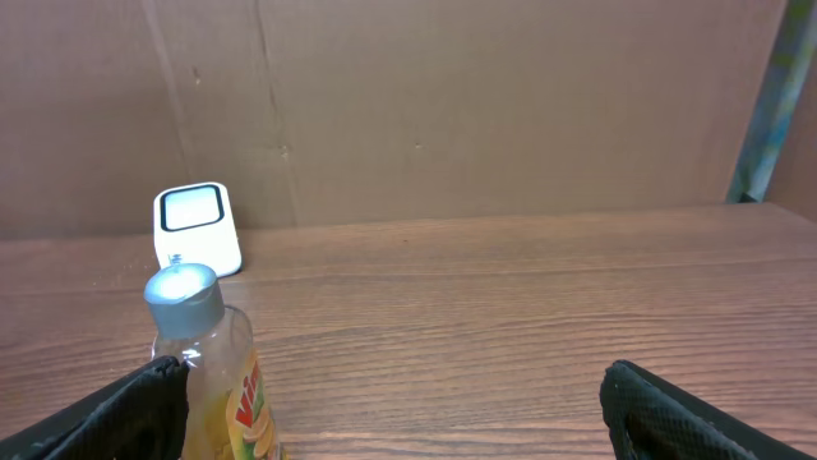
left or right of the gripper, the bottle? left
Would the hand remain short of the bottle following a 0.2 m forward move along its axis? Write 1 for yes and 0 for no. 0
